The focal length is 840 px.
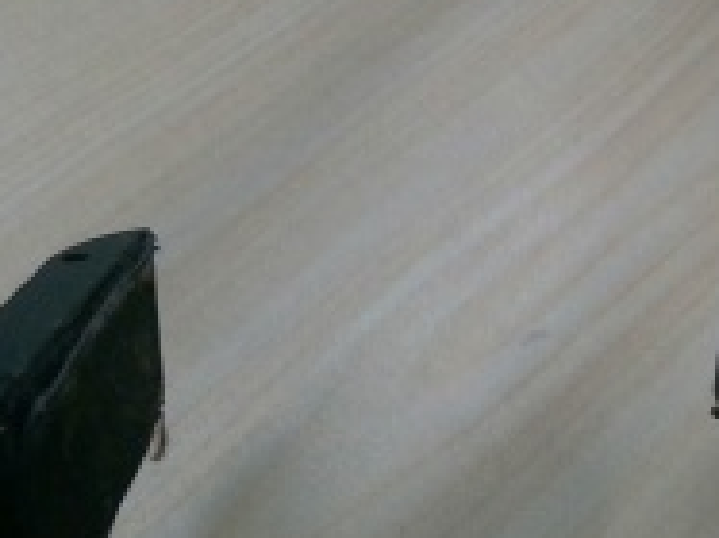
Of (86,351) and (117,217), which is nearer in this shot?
(86,351)

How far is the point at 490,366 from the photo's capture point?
0.423 ft

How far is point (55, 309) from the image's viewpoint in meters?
0.077

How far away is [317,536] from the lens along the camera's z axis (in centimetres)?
11.7

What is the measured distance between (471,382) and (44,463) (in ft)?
0.239

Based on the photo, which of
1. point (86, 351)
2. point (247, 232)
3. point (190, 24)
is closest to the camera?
point (86, 351)

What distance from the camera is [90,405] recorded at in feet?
0.252

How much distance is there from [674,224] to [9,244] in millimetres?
113

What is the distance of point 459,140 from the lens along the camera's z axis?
0.497ft

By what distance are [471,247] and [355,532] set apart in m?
0.050

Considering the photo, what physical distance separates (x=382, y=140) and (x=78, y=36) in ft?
0.219

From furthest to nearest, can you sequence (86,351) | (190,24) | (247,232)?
(190,24), (247,232), (86,351)

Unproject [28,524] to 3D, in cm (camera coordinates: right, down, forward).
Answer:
(-2.6, 2.0, 6.7)

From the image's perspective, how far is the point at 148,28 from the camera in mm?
167

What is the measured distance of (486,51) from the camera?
16.2cm

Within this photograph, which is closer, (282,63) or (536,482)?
(536,482)

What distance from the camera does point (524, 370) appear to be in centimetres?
12.8

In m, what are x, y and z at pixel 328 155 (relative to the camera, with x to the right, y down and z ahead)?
(-0.005, -0.021, 0.150)

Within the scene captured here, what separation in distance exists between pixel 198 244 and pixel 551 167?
64 millimetres

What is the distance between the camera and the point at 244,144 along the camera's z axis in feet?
0.497

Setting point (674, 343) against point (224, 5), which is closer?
point (674, 343)

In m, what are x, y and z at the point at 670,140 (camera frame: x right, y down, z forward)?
(0.057, -0.024, 0.150)
